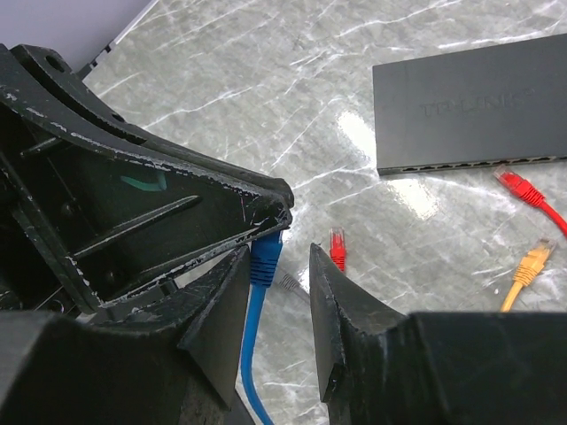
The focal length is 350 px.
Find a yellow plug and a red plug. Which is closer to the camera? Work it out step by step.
Yellow plug: at (532, 263), depth ≈ 27.2 cm
Red plug: at (337, 251), depth ≈ 32.3 cm
Compare the depths: 27.2 < 32.3
Closer: yellow plug
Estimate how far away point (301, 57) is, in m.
0.376
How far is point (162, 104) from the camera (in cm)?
43.0
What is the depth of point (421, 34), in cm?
33.7
